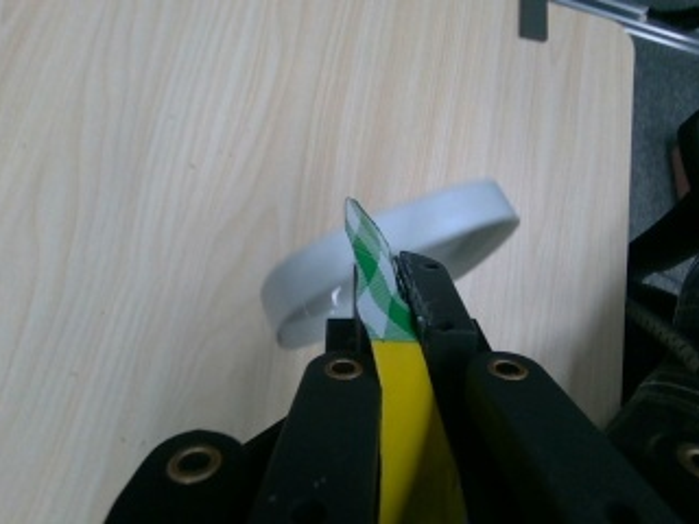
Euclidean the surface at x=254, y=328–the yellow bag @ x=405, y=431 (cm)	21.0
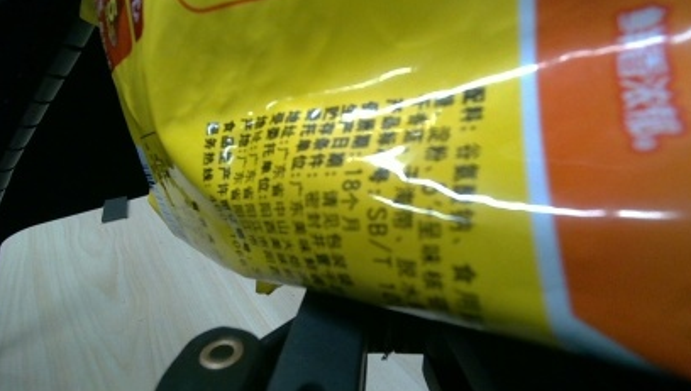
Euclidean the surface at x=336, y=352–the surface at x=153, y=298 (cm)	23.1
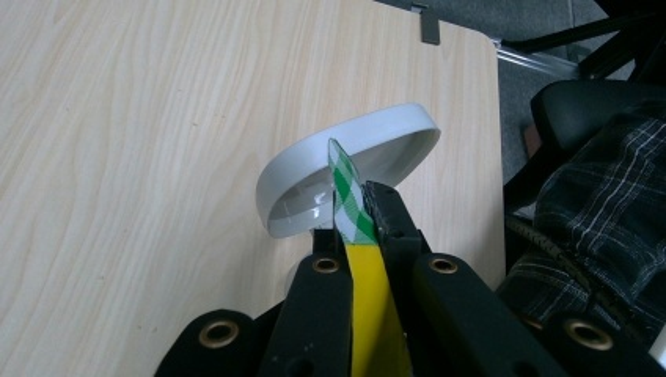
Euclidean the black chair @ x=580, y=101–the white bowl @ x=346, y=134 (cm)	35.7
